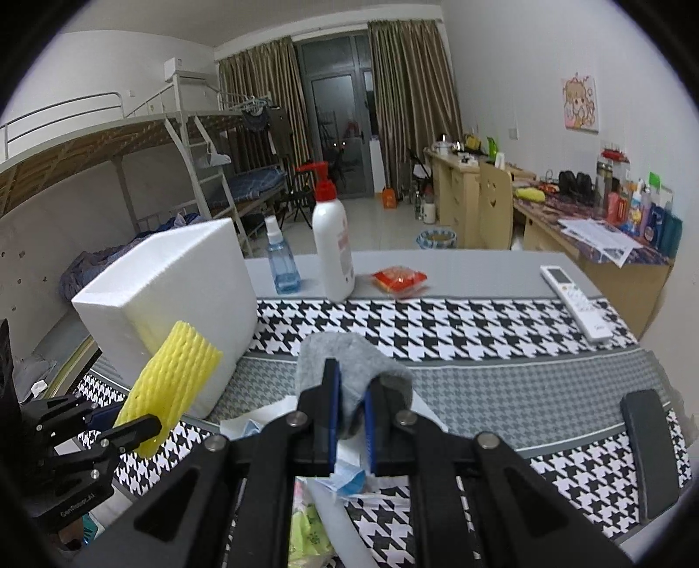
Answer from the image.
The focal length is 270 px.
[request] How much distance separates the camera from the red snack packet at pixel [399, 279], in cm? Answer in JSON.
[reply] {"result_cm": 38.7}
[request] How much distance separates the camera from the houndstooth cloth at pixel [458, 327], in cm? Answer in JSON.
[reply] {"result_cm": 32.0}
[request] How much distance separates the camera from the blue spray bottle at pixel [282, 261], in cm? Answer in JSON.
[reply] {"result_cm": 41.2}
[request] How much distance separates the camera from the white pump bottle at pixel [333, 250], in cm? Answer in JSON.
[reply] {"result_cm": 35.3}
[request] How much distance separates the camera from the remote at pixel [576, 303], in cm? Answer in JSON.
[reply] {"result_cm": 28.9}
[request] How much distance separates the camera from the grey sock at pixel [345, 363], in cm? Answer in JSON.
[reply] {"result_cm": 11.5}
